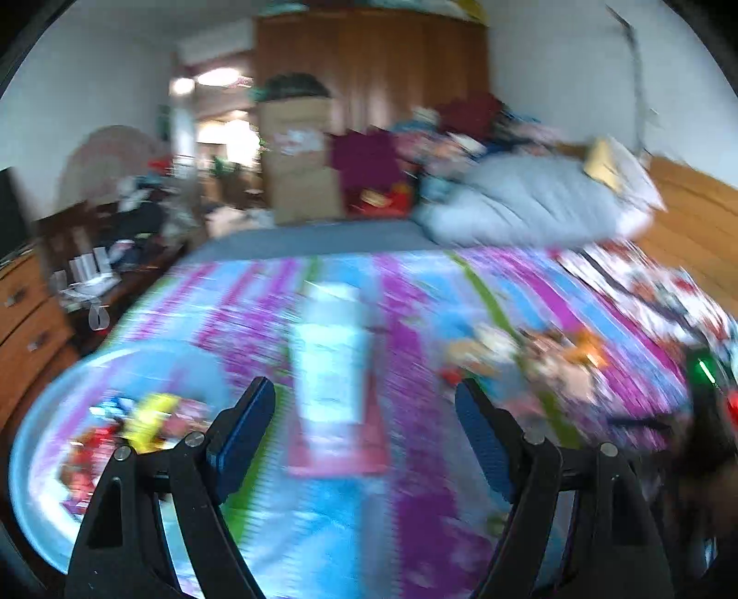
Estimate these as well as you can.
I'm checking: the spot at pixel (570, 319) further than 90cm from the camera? no
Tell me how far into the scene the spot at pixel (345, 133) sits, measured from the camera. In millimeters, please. approx. 1694mm
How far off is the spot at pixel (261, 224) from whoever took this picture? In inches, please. approx. 74.9in
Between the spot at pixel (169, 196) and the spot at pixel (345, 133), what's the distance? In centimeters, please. approx. 138.9cm
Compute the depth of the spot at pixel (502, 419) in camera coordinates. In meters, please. approx. 0.080m
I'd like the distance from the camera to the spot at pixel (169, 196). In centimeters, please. approx. 162.4cm
